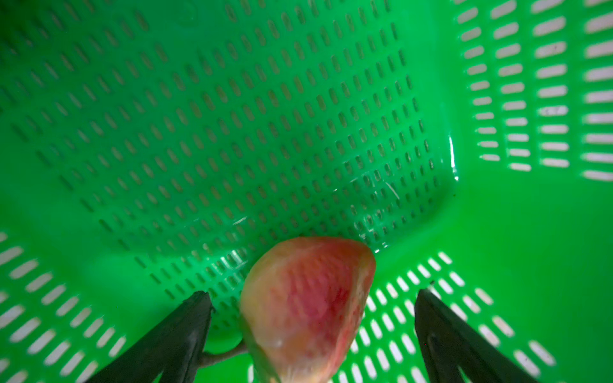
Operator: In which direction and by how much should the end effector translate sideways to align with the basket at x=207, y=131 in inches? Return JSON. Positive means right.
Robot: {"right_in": -2.0}
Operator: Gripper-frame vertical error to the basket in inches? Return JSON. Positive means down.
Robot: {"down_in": -2.4}
